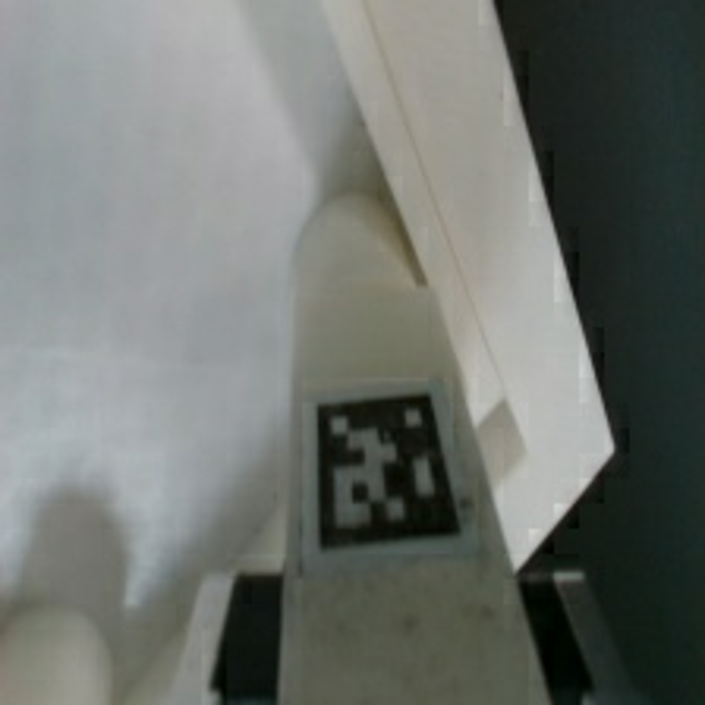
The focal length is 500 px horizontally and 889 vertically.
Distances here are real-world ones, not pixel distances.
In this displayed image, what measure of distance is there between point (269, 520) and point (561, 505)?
8.7cm

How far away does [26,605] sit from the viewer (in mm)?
153

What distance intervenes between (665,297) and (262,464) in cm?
13.5

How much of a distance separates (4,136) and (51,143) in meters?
0.010

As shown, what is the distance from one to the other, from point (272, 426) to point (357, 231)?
46 mm

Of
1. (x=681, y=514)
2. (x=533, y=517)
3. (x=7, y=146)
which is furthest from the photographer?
(x=681, y=514)

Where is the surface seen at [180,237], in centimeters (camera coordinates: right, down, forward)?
(-4.6, -1.6, 12.9)

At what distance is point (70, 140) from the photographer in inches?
4.66

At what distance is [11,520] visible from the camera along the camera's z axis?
0.472 ft

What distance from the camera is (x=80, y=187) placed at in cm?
12.2

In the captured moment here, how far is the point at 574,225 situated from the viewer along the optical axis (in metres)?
0.151

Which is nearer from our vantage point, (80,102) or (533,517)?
(80,102)

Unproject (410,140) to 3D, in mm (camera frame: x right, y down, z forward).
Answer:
(11, -24, 104)

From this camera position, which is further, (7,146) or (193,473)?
(193,473)

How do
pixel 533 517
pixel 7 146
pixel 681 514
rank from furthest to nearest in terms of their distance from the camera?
pixel 681 514, pixel 533 517, pixel 7 146

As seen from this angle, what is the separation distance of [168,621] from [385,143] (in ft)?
0.386

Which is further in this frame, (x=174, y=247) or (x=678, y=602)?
(x=678, y=602)

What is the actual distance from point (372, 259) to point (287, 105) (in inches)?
1.21

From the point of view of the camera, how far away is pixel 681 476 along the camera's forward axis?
0.191 metres

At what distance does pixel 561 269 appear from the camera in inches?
4.68

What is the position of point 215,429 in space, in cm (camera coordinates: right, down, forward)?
(-4.2, 1.4, 14.6)

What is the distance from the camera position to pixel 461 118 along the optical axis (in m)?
0.104

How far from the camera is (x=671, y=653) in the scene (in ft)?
0.732
